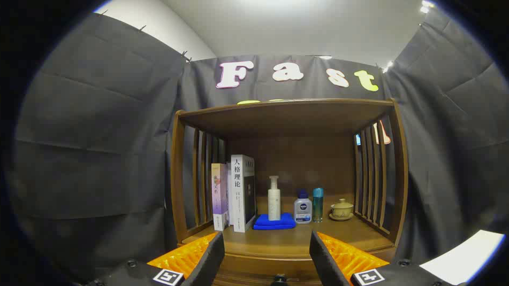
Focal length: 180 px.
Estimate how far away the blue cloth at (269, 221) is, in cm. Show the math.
True size ≈ 12.8 cm
Opposite edges: (254, 223), (294, 219)
Size in the image = sqrt((294 - 254)^2 + (223 - 219)^2) = 40 px
Distance from the camera = focal length * true size / size in the image = 180 * 12.8 / 40 = 57.6 cm
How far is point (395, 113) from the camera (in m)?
0.330
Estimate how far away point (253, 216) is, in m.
0.595
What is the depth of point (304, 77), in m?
1.254
